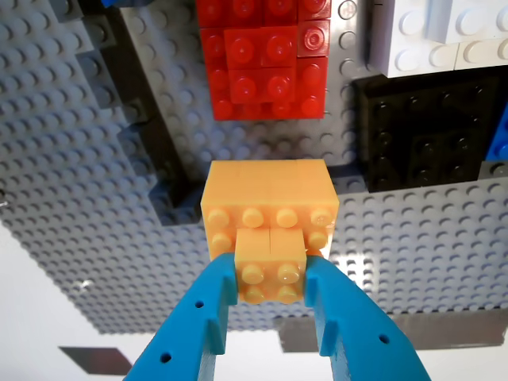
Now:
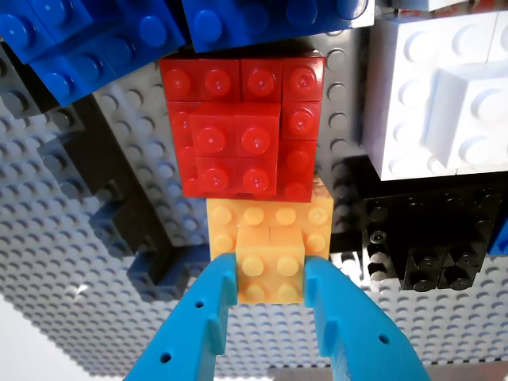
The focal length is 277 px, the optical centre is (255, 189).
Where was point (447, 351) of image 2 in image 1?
[447, 295]
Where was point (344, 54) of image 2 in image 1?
out of view
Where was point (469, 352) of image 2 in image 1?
[469, 296]
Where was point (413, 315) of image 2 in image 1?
[414, 255]
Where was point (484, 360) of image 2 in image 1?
[484, 308]
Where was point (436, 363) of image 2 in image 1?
[437, 310]
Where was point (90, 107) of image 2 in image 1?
[121, 27]
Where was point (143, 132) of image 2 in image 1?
[167, 54]
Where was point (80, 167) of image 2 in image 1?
[113, 75]
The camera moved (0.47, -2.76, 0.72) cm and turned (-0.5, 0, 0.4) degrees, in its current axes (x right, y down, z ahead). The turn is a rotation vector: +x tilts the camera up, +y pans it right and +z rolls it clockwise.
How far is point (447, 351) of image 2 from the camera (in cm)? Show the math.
Same point in image 1: (447, 295)
Lens distortion: small
Without the rotation = (447, 295) rotated by (0.5, 0, -0.4) degrees = (447, 291)
Disparity in y = 291 − 351 = -60 px
Pixels from centre = 291 − 189 = 102 px
Depth = (focal length × move down − pixels from centre × move ahead) ÷ disparity = (277 × (-2.76) − 102 × 0.72) ÷ (-60) = (-764.52 − 73.44) ÷ (-60) = -837.96 ÷ (-60) = 14.0 cm
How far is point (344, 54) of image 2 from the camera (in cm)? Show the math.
Same point in image 1: out of view, so can't triangulate
Depth ≈ 6.8 cm
